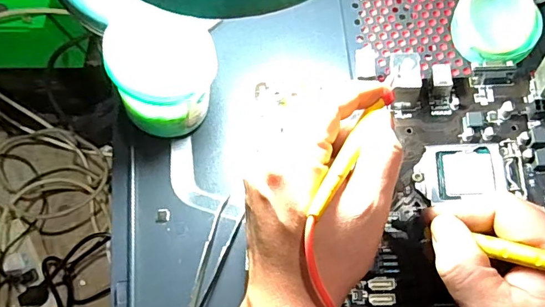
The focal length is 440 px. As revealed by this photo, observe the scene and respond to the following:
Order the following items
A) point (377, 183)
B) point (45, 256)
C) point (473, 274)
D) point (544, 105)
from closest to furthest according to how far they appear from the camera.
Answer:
point (473, 274)
point (377, 183)
point (544, 105)
point (45, 256)

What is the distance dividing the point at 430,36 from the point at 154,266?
263 millimetres

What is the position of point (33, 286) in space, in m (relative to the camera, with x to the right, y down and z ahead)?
(-0.368, 0.212, 0.753)

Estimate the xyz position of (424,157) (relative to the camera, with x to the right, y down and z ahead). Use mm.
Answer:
(106, 3, 298)

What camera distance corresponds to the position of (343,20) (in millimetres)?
356

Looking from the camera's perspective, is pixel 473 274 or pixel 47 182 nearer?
pixel 473 274

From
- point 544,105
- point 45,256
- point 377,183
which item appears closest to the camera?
point 377,183

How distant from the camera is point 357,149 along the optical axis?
235 mm

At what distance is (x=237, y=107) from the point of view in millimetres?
342

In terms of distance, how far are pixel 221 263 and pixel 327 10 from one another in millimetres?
212

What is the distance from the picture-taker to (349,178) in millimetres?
225

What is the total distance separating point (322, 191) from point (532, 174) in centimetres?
16.7

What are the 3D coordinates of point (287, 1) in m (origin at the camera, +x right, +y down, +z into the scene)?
(0.008, -0.063, 0.194)

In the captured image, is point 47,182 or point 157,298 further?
point 47,182

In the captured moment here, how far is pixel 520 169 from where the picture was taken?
0.28m

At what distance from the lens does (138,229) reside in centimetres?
31.7

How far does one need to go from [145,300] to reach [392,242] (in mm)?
166

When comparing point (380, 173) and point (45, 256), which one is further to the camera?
point (45, 256)

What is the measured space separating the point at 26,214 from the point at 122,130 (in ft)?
1.92

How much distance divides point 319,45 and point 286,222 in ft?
0.60

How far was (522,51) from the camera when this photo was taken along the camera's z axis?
1.007 ft

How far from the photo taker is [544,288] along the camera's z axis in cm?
18.5

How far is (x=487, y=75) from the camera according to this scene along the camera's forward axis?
1.015 feet
